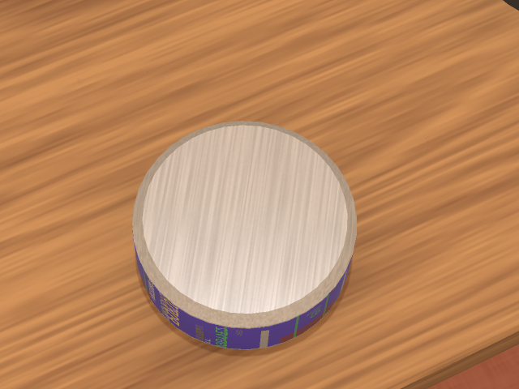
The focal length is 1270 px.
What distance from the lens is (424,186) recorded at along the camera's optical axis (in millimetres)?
521

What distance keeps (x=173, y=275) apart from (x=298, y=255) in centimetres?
4.7

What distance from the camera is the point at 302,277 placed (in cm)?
46.6

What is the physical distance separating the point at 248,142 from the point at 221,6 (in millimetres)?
92

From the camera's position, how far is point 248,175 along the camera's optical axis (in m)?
0.48

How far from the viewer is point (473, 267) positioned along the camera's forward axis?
0.51 m

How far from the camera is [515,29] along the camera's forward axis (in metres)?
0.55

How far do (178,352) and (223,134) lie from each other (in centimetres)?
8.6

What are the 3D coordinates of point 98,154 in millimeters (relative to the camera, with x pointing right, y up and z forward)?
(-66, 17, 523)

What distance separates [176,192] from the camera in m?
0.48

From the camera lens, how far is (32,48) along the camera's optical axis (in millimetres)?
543

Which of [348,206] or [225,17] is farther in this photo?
[225,17]

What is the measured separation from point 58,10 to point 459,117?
7.04 inches

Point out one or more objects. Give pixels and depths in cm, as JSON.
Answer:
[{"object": "can", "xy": [244, 234], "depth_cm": 47.2}]

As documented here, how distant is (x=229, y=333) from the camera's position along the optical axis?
0.47 meters

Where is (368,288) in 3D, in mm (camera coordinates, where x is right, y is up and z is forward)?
(43, -37, 502)

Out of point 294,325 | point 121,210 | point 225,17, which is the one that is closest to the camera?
point 294,325

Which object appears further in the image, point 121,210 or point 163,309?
point 121,210
